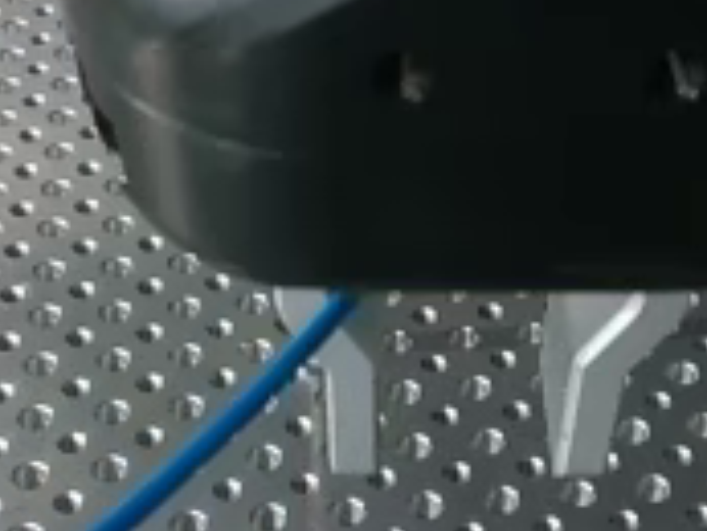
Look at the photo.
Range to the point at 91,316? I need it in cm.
36.2 centimetres
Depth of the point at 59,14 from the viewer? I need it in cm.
48.8 centimetres
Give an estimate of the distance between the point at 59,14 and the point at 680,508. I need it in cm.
30.6 centimetres
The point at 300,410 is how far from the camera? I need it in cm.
33.6 centimetres
